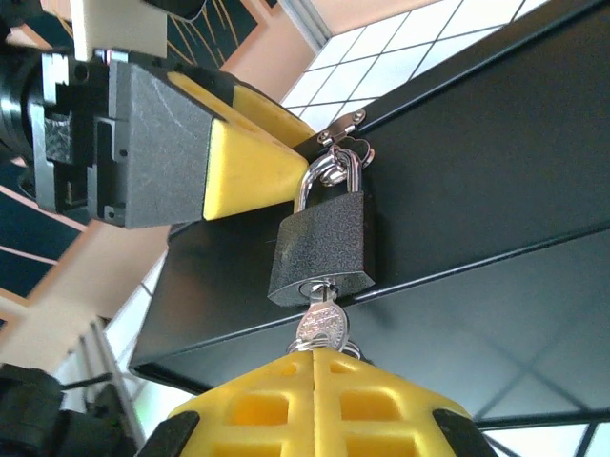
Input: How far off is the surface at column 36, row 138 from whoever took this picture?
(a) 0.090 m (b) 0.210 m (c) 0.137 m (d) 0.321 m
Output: c
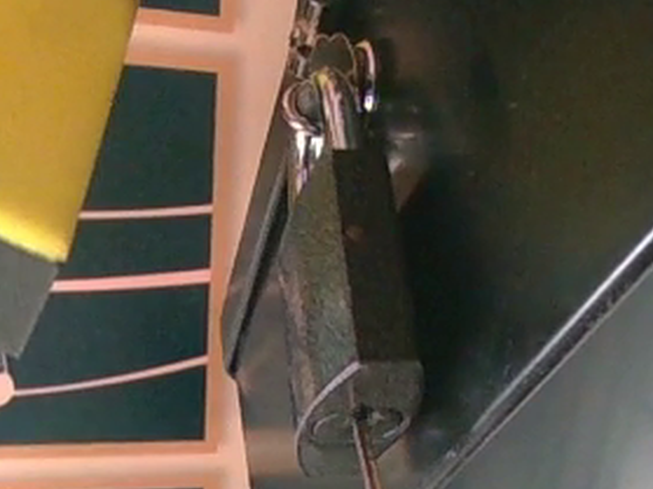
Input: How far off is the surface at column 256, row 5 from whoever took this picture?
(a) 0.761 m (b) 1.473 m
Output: a
